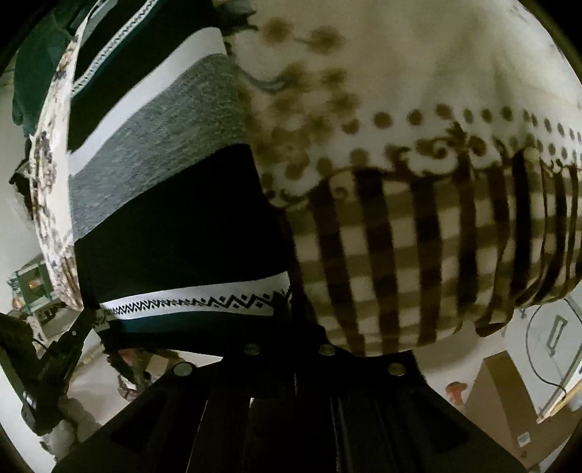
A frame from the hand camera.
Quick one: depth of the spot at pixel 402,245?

0.078 metres

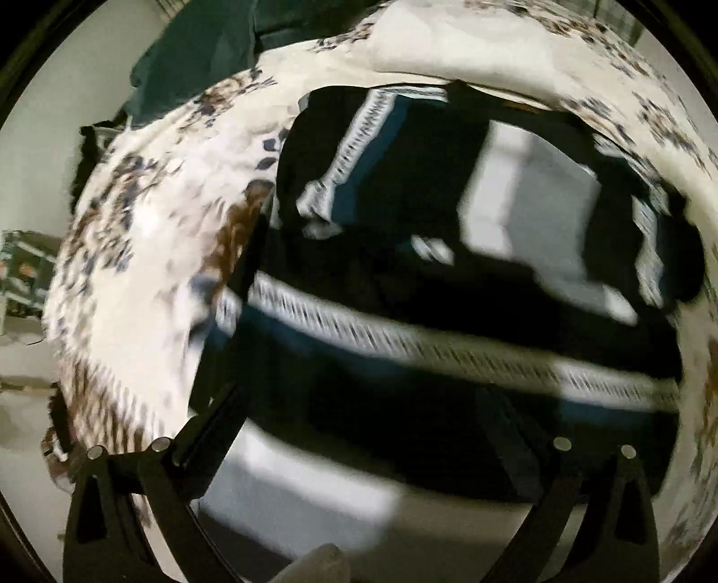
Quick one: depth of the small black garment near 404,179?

0.192 metres

